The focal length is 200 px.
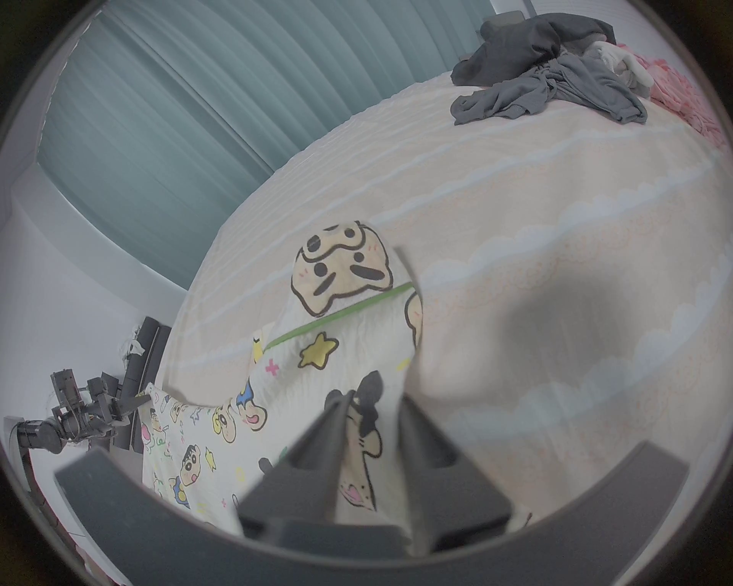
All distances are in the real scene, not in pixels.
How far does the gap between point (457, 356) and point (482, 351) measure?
11 millimetres

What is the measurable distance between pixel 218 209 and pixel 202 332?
1379 millimetres

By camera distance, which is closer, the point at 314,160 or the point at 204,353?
the point at 204,353

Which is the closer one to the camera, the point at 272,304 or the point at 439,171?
the point at 439,171

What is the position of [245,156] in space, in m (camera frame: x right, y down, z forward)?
(-0.729, -0.824, 0.931)

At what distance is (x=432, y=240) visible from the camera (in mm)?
119

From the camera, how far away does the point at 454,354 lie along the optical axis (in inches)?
3.12

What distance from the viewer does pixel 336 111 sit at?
0.828 metres

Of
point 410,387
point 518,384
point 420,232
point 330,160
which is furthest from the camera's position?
point 330,160

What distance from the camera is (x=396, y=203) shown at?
160 millimetres

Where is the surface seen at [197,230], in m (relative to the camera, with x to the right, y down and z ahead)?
(-1.370, -0.512, 1.261)

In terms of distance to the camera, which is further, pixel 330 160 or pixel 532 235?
pixel 330 160

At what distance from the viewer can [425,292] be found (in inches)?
4.03

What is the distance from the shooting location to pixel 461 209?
0.390 feet

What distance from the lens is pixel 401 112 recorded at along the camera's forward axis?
34.0 centimetres

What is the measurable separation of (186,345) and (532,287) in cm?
50.8

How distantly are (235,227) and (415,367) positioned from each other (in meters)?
0.742

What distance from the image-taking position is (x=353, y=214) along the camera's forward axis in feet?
0.620

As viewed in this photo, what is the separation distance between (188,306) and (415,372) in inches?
25.62

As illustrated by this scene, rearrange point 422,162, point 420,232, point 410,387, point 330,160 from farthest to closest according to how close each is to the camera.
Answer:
point 330,160
point 422,162
point 420,232
point 410,387

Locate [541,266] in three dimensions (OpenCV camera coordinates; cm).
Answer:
(8.4, -1.3, 7.5)

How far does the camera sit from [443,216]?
12.4 centimetres

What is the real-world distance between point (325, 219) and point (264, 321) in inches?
5.08
